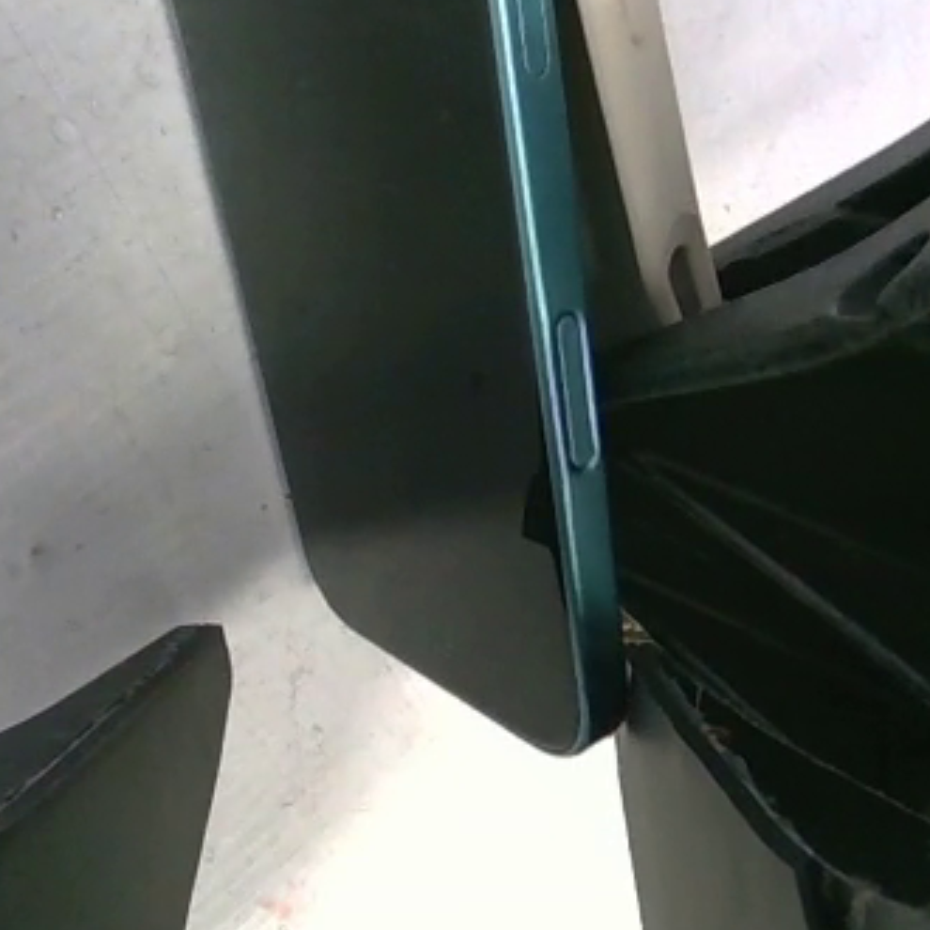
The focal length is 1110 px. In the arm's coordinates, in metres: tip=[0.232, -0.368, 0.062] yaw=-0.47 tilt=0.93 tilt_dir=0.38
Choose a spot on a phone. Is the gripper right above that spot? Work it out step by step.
Phone: pixel (424, 356)
Where the gripper would land: (416, 658)
Gap right in the picture ≈ -0.003 m
Gap up in the picture ≈ 0.041 m
Picture right, in the arm's axes = (cos(yaw), sin(yaw)) = (cos(-0.47), sin(-0.47)) = (0.892, -0.453)
Picture up, in the arm's axes = (-sin(yaw), cos(yaw)) = (0.453, 0.892)
Move = gap right × picture right + gap up × picture up = -0.003 × (0.892, -0.453) + 0.041 × (0.453, 0.892) = (0.016, 0.038) m
New position = tip + move = (0.232, -0.368) + (0.016, 0.038) = (0.248, -0.330) m
Distance to move = √(0.016² + 0.038²) = 0.041 m
Lined up (within 0.02 m)? 0.041 ≥ 0.02, so no
